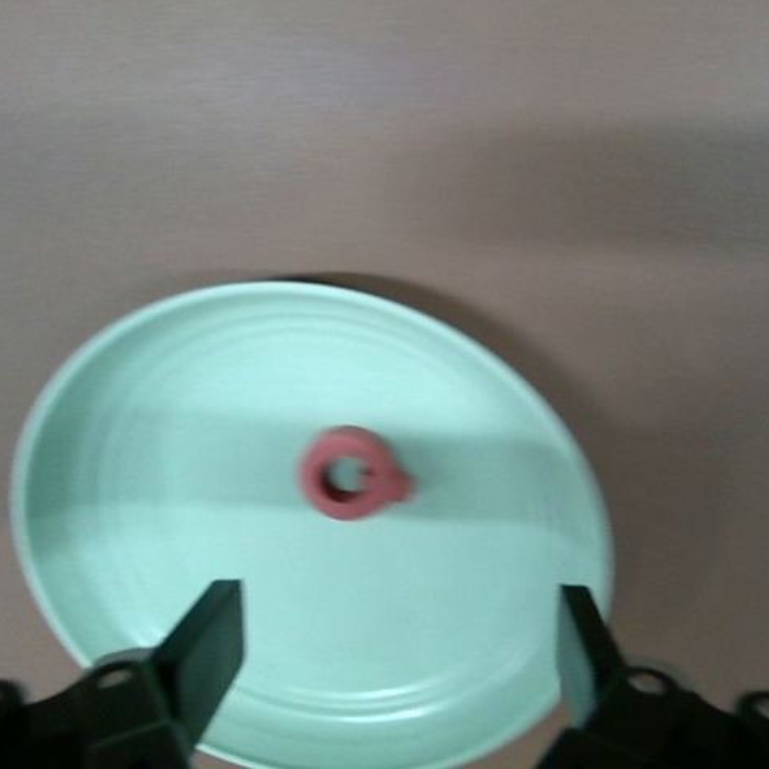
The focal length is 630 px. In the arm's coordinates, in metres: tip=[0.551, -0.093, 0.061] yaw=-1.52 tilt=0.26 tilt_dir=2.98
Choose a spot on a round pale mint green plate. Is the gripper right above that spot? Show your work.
Round pale mint green plate: pixel (452, 671)
Spot straight below the gripper: (421, 502)
Error right in the picture: about 0.010 m
Error up in the picture: about -0.075 m
Picture right, in the arm's axes = (cos(yaw), sin(yaw)) = (cos(-1.52), sin(-1.52)) = (0.051, -0.999)
Picture up, in the arm's axes = (-sin(yaw), cos(yaw)) = (0.999, 0.051)
Move = error right * picture right + error up * picture up = 0.010 * (0.051, -0.999) + (-0.075) * (0.999, 0.051) = (-0.074, -0.014) m
Target = tip + move = (0.551, -0.093) + (-0.074, -0.014) = (0.477, -0.107) m
Length of the move = sqrt((-0.074)^2 + (-0.014)^2) = 0.075 m
Lined up (within 0.02 m)? 0.075 >= 0.02, so no
